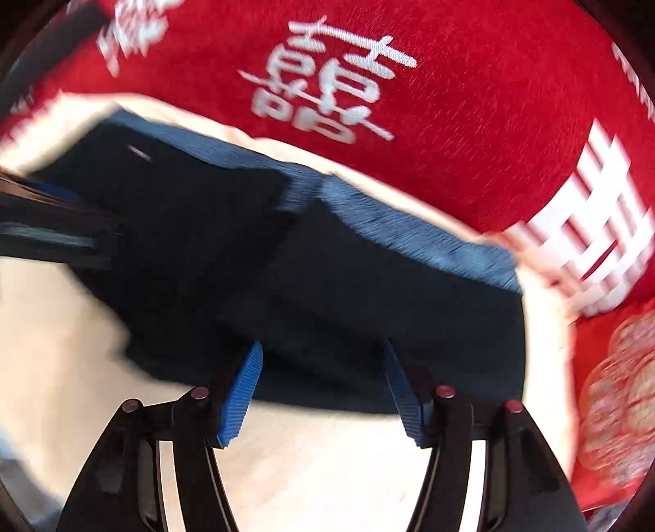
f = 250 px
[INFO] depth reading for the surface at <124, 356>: 133mm
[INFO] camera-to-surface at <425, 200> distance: 259mm
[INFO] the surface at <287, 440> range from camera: 151mm
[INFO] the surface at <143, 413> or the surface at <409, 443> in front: the surface at <143, 413>
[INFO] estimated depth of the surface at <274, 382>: 149mm
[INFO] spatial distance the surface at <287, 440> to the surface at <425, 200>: 268mm
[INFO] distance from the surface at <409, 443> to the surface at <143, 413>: 200mm
